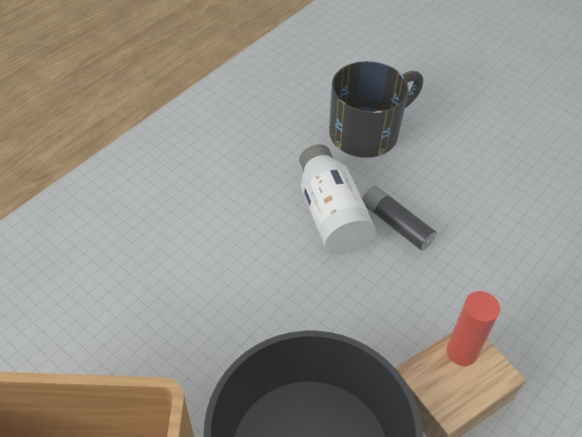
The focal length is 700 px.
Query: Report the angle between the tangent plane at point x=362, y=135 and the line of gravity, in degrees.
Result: 1°
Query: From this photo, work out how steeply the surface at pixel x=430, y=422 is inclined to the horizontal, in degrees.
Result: 90°
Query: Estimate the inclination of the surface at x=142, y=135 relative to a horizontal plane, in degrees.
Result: 0°
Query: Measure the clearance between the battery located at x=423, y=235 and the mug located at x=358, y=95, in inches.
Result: 1.9 in
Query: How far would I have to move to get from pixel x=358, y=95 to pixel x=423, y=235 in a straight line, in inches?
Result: 7.1 in
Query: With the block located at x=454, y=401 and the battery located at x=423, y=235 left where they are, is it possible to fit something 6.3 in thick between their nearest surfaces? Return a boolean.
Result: false
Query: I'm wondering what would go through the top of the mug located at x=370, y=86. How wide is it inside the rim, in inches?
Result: 2.7 in
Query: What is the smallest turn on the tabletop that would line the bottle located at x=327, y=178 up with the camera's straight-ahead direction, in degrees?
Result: 18°
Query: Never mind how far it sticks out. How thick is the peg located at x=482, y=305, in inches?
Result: 0.9 in
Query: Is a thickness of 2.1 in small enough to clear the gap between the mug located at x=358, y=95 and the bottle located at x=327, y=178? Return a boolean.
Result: false
